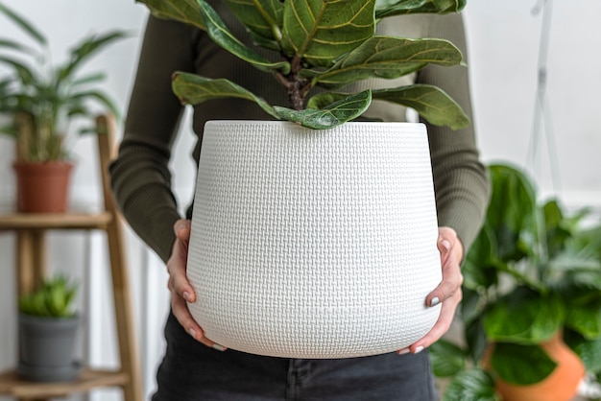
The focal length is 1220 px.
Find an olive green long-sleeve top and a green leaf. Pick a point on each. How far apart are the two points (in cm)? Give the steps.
Olive green long-sleeve top: pixel (217, 62), depth ≈ 163.8 cm
Green leaf: pixel (411, 98), depth ≈ 137.1 cm
Offset in the image plane ≈ 24.7 cm
Depth offset = 163.8 - 137.1 = 26.7 cm
Distance = sqrt(offset in the image plane^2 + depth offset^2) = sqrt(24.7^2 + 26.7^2) = 36.4 cm
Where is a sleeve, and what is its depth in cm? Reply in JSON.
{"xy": [152, 136], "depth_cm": 171.2}
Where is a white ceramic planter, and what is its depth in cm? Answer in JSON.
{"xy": [314, 238], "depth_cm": 127.1}
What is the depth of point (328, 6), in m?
1.278
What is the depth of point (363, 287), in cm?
127.3
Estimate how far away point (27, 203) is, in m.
2.561
